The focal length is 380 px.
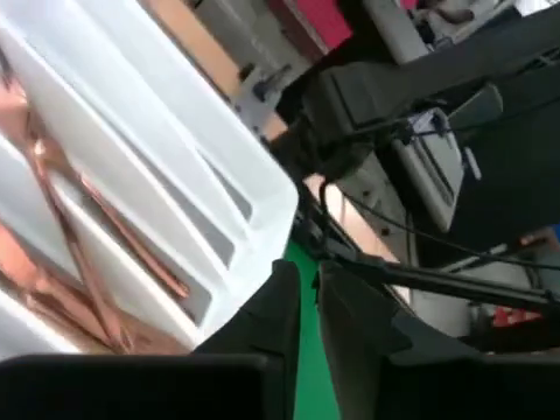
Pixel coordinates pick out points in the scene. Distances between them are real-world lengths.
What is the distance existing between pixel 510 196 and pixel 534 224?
0.246m

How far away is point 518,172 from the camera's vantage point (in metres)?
2.738

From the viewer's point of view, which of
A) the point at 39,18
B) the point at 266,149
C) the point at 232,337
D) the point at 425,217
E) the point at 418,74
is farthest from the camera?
the point at 425,217

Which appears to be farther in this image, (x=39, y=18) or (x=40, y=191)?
(x=39, y=18)

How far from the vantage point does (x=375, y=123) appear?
1.112 ft

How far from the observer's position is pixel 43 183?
19.7 centimetres

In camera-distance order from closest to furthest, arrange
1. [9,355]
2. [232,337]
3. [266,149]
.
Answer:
1. [232,337]
2. [9,355]
3. [266,149]

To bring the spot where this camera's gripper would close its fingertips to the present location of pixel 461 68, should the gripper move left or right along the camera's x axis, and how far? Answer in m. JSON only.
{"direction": "right", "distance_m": 0.157}

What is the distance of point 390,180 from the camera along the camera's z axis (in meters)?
0.785

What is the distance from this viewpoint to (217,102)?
1.122 ft

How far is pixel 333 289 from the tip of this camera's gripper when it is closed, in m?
0.023

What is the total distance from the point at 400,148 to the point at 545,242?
3091 millimetres

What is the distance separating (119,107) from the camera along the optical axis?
11.51 inches

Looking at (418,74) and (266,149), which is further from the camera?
(266,149)

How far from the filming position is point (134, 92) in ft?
0.936

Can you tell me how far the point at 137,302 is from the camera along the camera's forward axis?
0.236m

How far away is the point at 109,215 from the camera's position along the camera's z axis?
0.253 metres

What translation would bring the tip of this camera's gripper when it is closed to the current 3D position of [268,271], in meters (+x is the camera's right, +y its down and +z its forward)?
(-0.017, 0.028, 0.190)

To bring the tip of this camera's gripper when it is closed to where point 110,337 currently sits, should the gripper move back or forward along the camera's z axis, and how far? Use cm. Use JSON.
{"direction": "forward", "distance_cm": 10.7}

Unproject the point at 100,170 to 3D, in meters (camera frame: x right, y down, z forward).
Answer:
(-0.123, -0.027, 0.256)

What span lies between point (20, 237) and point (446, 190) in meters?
0.804

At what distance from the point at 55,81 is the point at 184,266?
15.1 cm

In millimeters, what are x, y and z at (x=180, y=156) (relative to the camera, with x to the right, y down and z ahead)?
(-82, -44, 310)

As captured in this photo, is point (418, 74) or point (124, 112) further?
point (418, 74)

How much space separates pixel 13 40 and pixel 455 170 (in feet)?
3.365

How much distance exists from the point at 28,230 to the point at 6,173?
0.114 feet

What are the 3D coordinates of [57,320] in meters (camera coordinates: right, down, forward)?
(-0.119, 0.059, 0.198)
